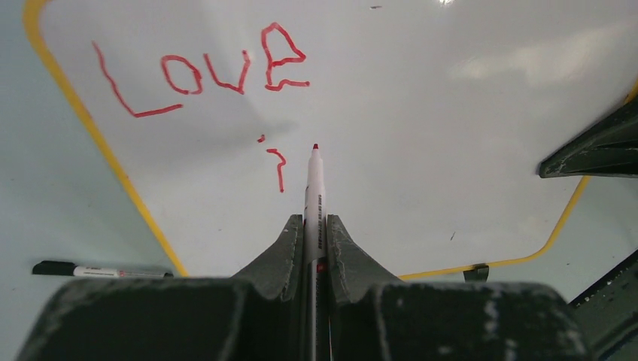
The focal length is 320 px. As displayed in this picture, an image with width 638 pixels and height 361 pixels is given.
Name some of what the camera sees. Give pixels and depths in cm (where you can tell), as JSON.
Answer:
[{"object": "red marker", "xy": [313, 188]}, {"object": "whiteboard", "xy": [421, 113], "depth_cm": 20.7}]

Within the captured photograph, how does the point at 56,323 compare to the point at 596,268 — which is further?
the point at 596,268

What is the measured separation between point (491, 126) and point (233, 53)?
0.173 meters

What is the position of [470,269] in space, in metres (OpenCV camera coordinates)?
(0.152, 0.091, 0.329)

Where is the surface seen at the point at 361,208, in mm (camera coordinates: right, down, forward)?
(32, 22, 256)

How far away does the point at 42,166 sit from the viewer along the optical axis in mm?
354

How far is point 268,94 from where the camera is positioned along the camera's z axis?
190 mm

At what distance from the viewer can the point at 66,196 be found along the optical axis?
0.352 metres

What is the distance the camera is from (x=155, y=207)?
249mm

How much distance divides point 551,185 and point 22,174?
20.69 inches

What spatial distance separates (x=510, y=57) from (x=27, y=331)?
1.646ft

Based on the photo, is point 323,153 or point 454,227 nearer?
point 323,153

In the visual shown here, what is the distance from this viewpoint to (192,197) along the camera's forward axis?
244mm

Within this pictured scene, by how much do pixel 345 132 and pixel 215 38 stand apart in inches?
3.67

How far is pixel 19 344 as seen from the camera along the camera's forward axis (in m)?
0.336

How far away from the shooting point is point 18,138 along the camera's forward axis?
35.6 centimetres

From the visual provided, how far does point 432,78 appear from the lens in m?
0.193

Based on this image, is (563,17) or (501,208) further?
(501,208)
